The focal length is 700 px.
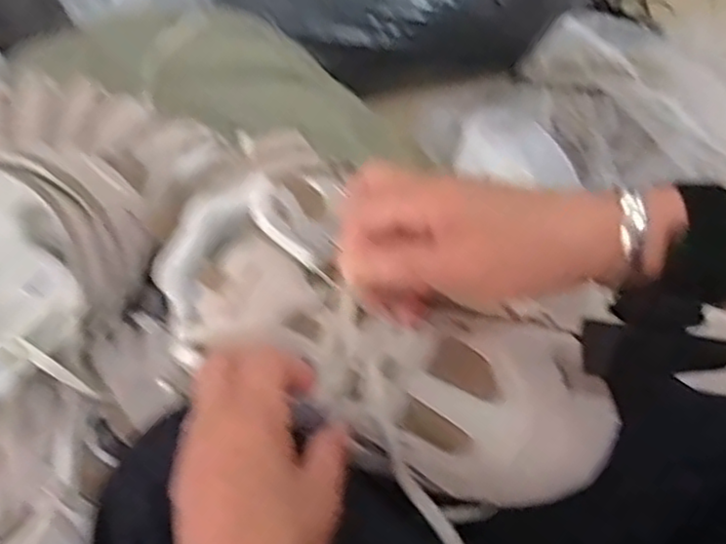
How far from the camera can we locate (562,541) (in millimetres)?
360

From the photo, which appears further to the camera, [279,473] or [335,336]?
[335,336]

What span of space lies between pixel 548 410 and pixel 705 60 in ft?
2.582

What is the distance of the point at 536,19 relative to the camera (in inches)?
36.83

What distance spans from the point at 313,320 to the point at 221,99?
1.377 feet

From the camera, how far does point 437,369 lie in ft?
1.179

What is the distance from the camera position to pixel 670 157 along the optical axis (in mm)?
867

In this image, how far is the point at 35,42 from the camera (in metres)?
0.885

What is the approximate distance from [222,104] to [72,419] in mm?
375

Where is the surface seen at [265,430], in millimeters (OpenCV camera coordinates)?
(-43, 70, 308)

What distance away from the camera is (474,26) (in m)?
0.926

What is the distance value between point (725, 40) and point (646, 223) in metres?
0.832

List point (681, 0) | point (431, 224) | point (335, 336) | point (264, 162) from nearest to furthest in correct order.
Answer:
point (431, 224)
point (335, 336)
point (264, 162)
point (681, 0)

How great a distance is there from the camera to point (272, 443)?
0.307 metres

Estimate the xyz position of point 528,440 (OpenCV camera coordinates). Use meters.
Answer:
(0.083, 0.084, 0.345)

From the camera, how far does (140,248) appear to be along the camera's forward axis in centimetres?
50.1

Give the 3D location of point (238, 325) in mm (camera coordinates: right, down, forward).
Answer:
(-66, 28, 370)

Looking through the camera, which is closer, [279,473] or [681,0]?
[279,473]

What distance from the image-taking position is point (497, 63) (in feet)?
3.146

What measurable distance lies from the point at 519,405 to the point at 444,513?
0.088 m

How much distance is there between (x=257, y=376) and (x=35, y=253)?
0.292 metres

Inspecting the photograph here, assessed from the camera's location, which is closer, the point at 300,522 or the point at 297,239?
the point at 300,522

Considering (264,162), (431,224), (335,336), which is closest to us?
(431,224)
